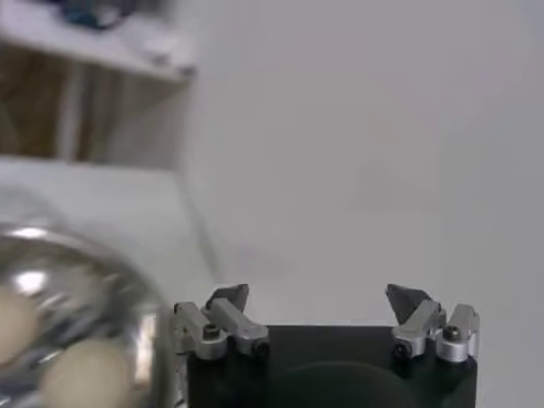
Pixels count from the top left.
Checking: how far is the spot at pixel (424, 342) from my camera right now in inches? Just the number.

5.7

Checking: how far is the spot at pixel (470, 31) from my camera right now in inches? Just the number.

11.9

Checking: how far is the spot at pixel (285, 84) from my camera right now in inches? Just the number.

21.2

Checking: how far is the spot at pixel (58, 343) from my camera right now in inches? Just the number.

14.6

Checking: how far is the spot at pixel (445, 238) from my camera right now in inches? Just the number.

12.3

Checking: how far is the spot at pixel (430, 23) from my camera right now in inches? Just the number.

13.2

